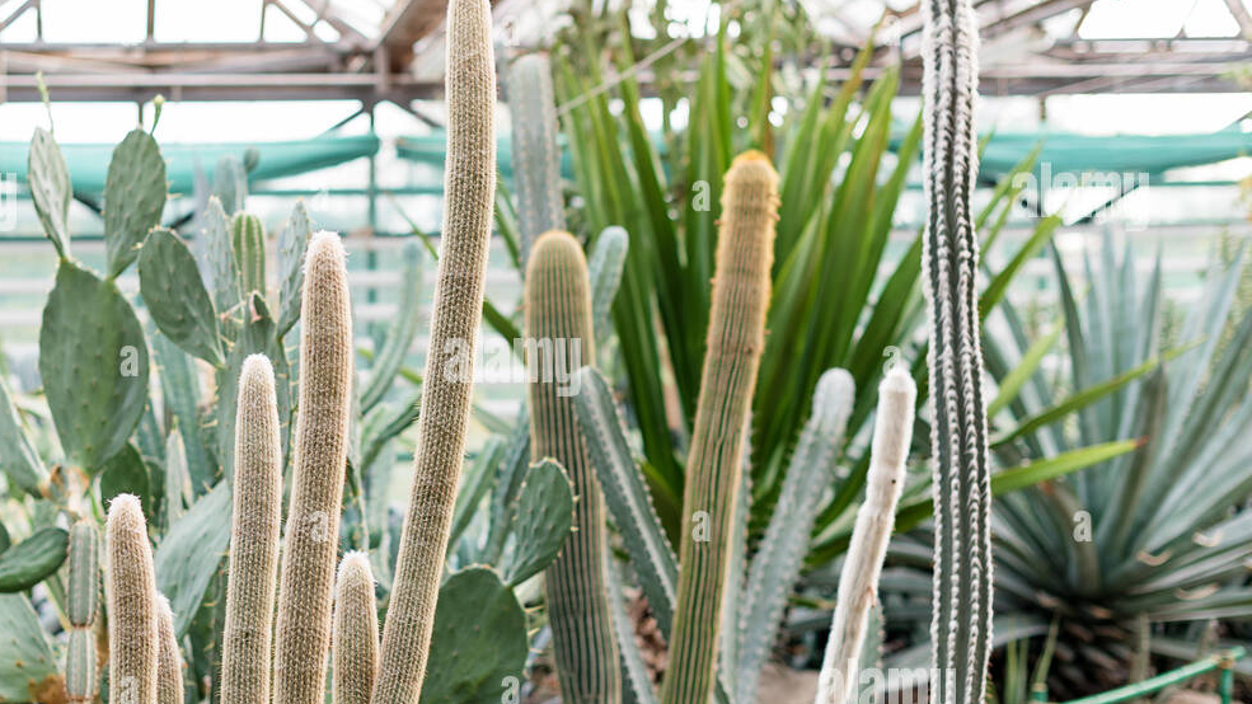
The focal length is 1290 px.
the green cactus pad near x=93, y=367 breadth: 0.16 meters
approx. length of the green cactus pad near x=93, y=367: 0.29 meters
